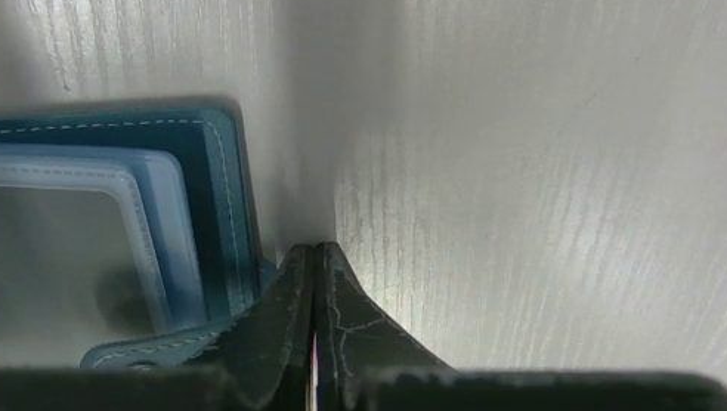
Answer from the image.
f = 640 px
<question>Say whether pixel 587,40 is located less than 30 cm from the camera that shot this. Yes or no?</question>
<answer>yes</answer>
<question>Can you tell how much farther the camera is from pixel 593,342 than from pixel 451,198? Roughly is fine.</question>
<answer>4 cm</answer>
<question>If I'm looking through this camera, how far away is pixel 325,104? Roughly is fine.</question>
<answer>13 cm</answer>
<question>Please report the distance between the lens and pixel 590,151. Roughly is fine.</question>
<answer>14 cm</answer>
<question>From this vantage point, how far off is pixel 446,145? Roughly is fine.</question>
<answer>13 cm</answer>
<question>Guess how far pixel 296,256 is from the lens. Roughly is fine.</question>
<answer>13 cm</answer>
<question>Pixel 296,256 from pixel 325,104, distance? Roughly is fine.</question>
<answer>3 cm</answer>
